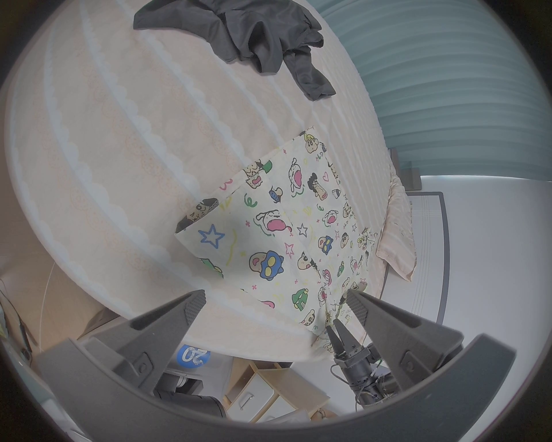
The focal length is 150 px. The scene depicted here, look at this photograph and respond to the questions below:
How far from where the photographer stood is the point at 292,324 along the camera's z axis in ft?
0.856

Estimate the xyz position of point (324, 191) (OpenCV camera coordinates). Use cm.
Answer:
(10.3, -6.2, 30.5)

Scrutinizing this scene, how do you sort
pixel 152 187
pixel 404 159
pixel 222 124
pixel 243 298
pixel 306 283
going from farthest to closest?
pixel 404 159 → pixel 306 283 → pixel 243 298 → pixel 222 124 → pixel 152 187

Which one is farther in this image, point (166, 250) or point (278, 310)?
point (278, 310)

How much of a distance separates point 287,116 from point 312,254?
0.266 meters

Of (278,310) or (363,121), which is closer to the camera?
(278,310)

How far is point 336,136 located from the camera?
34.7 cm

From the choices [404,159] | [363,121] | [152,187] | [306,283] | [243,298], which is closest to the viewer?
[152,187]

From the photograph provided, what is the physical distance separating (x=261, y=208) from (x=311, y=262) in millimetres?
142

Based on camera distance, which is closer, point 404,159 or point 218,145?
point 218,145

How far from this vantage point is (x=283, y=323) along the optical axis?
245 millimetres

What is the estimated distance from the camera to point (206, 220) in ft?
0.441

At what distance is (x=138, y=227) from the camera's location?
112 mm

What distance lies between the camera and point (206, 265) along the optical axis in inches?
6.24

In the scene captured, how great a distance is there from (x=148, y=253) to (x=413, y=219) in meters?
1.511

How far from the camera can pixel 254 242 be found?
0.581 feet

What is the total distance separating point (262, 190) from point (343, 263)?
320 mm

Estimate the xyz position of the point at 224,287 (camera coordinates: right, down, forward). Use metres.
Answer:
(-0.064, 0.082, 0.173)

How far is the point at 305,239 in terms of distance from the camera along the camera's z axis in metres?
0.271

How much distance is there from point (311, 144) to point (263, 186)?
0.501 ft

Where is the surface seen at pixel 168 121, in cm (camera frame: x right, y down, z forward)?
(-11.7, -10.9, 12.2)

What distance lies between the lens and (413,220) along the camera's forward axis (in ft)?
3.117

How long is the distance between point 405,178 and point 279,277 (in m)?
1.731
